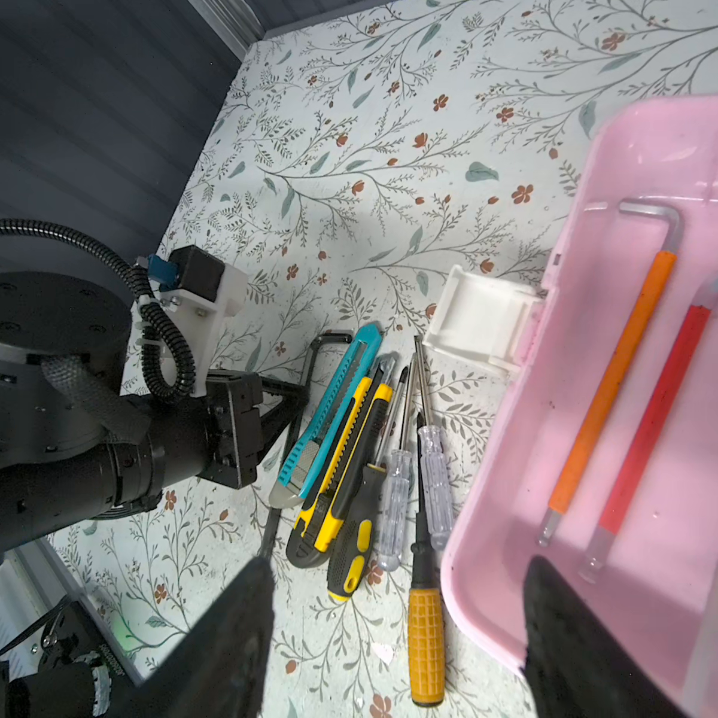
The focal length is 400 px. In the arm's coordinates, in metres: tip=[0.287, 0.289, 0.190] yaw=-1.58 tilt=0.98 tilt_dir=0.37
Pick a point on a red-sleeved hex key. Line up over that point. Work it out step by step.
Red-sleeved hex key: at (653, 410)
Where the gripper would land: (537, 553)
Gap right in the picture ~ 0.073 m
Gap up in the picture ~ 0.069 m
Picture right, in the arm's axes = (cos(yaw), sin(yaw)) = (cos(-1.58), sin(-1.58)) = (-0.009, -1.000)
Picture up, in the arm's axes = (-sin(yaw), cos(yaw)) = (1.000, -0.009)
Move = gap right * picture right + gap up * picture up = 0.073 * (-0.009, -1.000) + 0.069 * (1.000, -0.009) = (0.068, -0.074) m
Target = tip + move = (0.287, 0.289) + (0.068, -0.074) = (0.355, 0.215) m
Distance to move = sqrt(0.068**2 + (-0.074)**2) = 0.100 m
Lined up already (within 0.02 m)? 0.100 >= 0.02, so no
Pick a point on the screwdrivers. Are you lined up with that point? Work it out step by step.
Screwdrivers: at (426, 612)
Where the gripper would land: (537, 553)
Gap right in the picture ~ -0.067 m
Gap up in the picture ~ -0.030 m
Picture right, in the arm's axes = (cos(yaw), sin(yaw)) = (cos(-1.58), sin(-1.58)) = (-0.009, -1.000)
Picture up, in the arm's axes = (-sin(yaw), cos(yaw)) = (1.000, -0.009)
Move = gap right * picture right + gap up * picture up = -0.067 * (-0.009, -1.000) + (-0.030) * (1.000, -0.009) = (-0.029, 0.067) m
Target = tip + move = (0.287, 0.289) + (-0.029, 0.067) = (0.258, 0.356) m
Distance to move = sqrt((-0.029)**2 + 0.067**2) = 0.073 m
Lined up (within 0.02 m)? 0.073 >= 0.02, so no
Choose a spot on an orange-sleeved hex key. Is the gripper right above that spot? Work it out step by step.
Orange-sleeved hex key: at (615, 373)
Where the gripper would land: (537, 553)
Gap right in the picture ~ 0.059 m
Gap up in the picture ~ 0.092 m
Picture right, in the arm's axes = (cos(yaw), sin(yaw)) = (cos(-1.58), sin(-1.58)) = (-0.009, -1.000)
Picture up, in the arm's axes = (-sin(yaw), cos(yaw)) = (1.000, -0.009)
Move = gap right * picture right + gap up * picture up = 0.059 * (-0.009, -1.000) + 0.092 * (1.000, -0.009) = (0.091, -0.060) m
Target = tip + move = (0.287, 0.289) + (0.091, -0.060) = (0.378, 0.229) m
Distance to move = sqrt(0.091**2 + (-0.060)**2) = 0.109 m
Lined up (within 0.02 m)? 0.109 >= 0.02, so no
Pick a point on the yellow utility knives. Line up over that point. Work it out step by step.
Yellow utility knives: at (342, 459)
Where the gripper would land: (537, 553)
Gap right in the picture ~ -0.138 m
Gap up in the picture ~ 0.061 m
Picture right, in the arm's axes = (cos(yaw), sin(yaw)) = (cos(-1.58), sin(-1.58)) = (-0.009, -1.000)
Picture up, in the arm's axes = (-sin(yaw), cos(yaw)) = (1.000, -0.009)
Move = gap right * picture right + gap up * picture up = -0.138 * (-0.009, -1.000) + 0.061 * (1.000, -0.009) = (0.062, 0.137) m
Target = tip + move = (0.287, 0.289) + (0.062, 0.137) = (0.349, 0.426) m
Distance to move = sqrt(0.062**2 + 0.137**2) = 0.150 m
Lined up already (within 0.02 m)? 0.150 >= 0.02, so no
